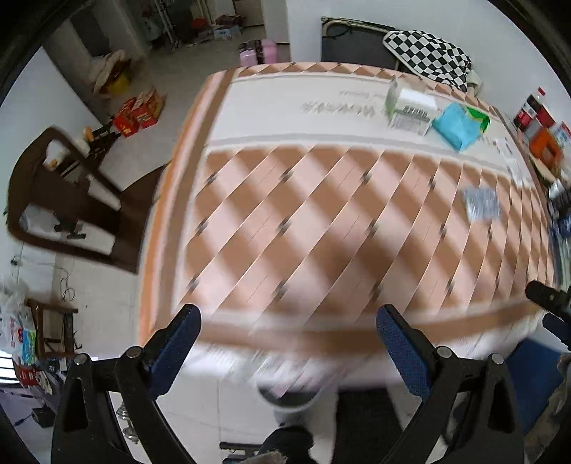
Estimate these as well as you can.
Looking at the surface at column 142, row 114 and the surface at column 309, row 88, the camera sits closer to the surface at column 309, row 88.
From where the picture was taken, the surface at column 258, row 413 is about 80.1 centimeters away.
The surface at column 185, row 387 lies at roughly 85.0 centimeters from the camera.
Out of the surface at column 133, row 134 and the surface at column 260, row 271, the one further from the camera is the surface at column 133, row 134.
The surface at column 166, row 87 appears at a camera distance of 169.6 centimeters.
